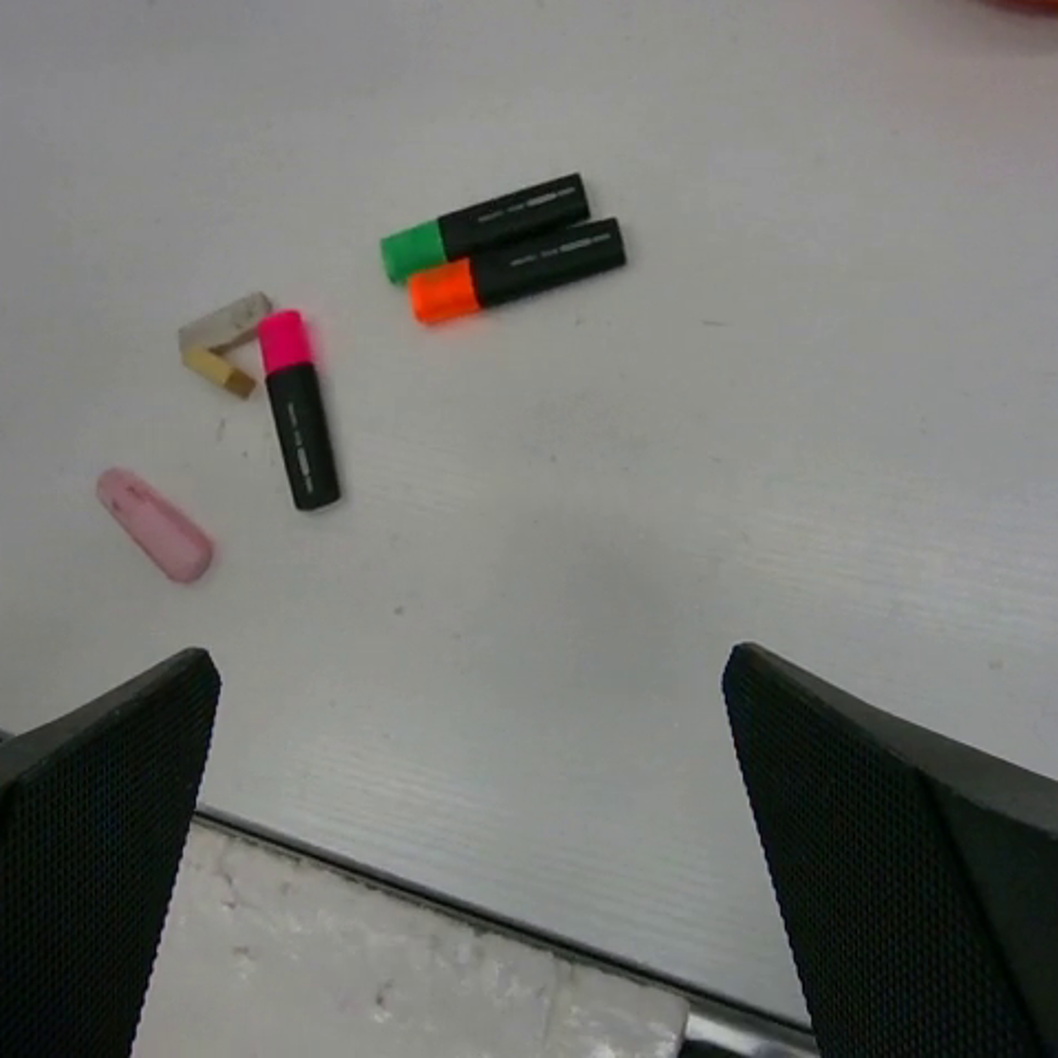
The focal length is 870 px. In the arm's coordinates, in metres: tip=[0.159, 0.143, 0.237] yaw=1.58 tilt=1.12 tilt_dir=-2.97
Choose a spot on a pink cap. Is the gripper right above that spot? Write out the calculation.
Pink cap: pixel (281, 331)
Spot straight below the gripper: (659, 699)
Error right in the picture ≈ -0.179 m
Error up in the picture ≈ 0.187 m
Picture right, in the arm's axes = (cos(yaw), sin(yaw)) = (cos(1.58), sin(1.58)) = (-0.009, 1.000)
Picture up, in the arm's axes = (-sin(yaw), cos(yaw)) = (-1.000, -0.009)
Move = error right · picture right + error up · picture up = -0.179 · (-0.009, 1.000) + 0.187 · (-1.000, -0.009) = (-0.185, -0.181) m
Goal = tip + move = (0.159, 0.143) + (-0.185, -0.181) = (-0.026, -0.038) m
Length of the move = √((-0.185)² + (-0.181)²) = 0.259 m
Lined up (within 0.02 m)? 0.259 ≥ 0.02, so no
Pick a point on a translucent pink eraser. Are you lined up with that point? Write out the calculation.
Translucent pink eraser: pixel (175, 541)
Spot straight below the gripper: (659, 699)
Error right in the picture ≈ -0.239 m
Error up in the picture ≈ 0.083 m
Picture right, in the arm's axes = (cos(yaw), sin(yaw)) = (cos(1.58), sin(1.58)) = (-0.009, 1.000)
Picture up, in the arm's axes = (-sin(yaw), cos(yaw)) = (-1.000, -0.009)
Move = error right · picture right + error up · picture up = -0.239 · (-0.009, 1.000) + 0.083 · (-1.000, -0.009) = (-0.081, -0.240) m
Goal = tip + move = (0.159, 0.143) + (-0.081, -0.240) = (0.078, -0.097) m
Length of the move = √((-0.081)² + (-0.240)²) = 0.253 m
Lined up (within 0.02 m)? 0.253 ≥ 0.02, so no
